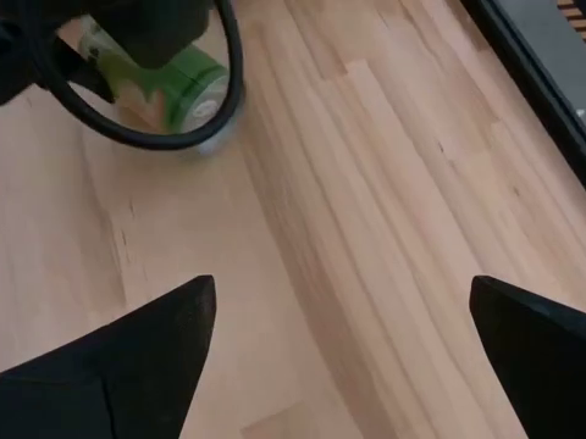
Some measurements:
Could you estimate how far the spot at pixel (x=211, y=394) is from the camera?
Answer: Depth: 0.260 m.
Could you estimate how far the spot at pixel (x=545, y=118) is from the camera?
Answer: Depth: 0.359 m.
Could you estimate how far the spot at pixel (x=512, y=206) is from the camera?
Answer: Depth: 0.328 m.
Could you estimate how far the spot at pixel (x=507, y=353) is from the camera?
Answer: Depth: 0.088 m.
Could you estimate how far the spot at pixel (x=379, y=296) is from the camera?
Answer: Depth: 0.292 m.
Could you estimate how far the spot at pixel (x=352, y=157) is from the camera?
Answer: Depth: 0.331 m.
